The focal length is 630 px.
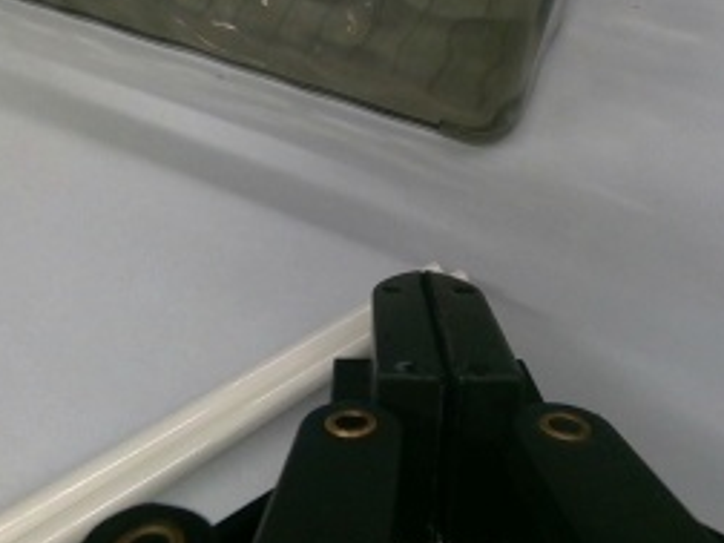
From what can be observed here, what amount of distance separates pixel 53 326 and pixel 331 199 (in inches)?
2.35

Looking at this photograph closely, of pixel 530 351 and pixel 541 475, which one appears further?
pixel 530 351

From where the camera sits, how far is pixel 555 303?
0.12 m

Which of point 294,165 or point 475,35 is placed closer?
point 475,35

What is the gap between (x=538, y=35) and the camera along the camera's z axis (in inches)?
4.31

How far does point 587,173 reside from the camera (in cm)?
12.7

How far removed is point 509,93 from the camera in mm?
119

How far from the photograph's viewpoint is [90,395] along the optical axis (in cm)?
11.4

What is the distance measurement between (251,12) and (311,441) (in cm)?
9.2

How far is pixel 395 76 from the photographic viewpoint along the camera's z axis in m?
0.12

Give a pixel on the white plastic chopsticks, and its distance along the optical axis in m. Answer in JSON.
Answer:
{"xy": [110, 472], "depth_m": 0.096}

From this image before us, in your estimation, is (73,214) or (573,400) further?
(73,214)

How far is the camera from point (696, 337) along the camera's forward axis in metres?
0.11

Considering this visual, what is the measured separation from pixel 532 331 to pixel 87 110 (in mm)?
108

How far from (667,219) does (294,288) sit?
73mm

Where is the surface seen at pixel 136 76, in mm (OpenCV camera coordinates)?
(-52, -45, 145)

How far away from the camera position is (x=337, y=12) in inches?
4.51

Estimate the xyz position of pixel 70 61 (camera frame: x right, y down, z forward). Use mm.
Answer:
(-69, -50, 148)
